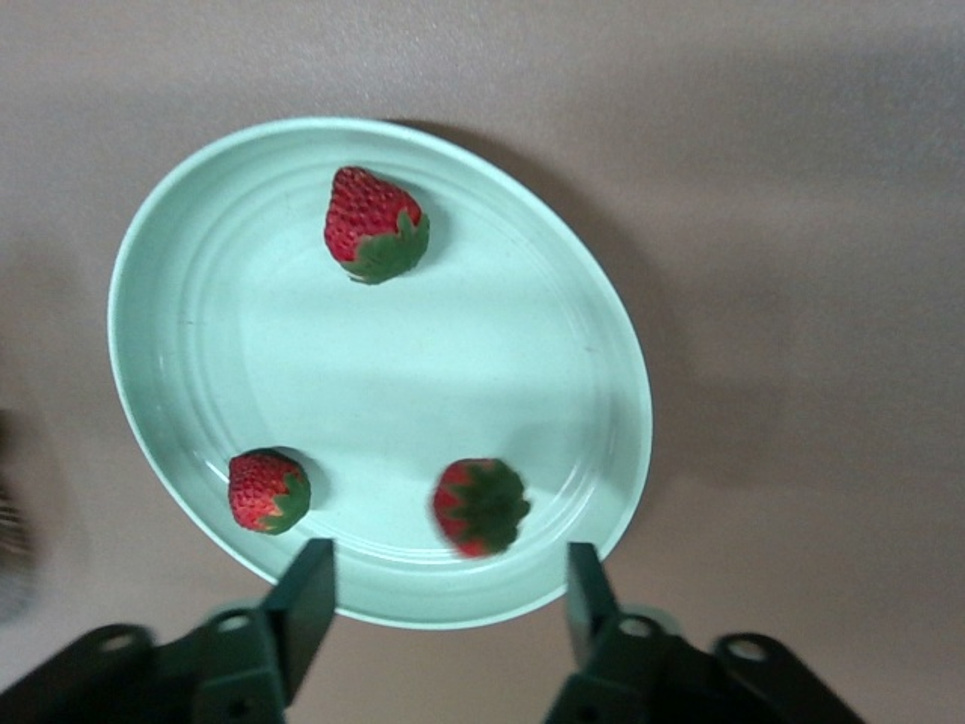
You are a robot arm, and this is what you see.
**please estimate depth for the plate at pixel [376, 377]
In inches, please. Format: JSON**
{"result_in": 8.8}

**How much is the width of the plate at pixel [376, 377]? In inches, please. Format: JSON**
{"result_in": 7.6}

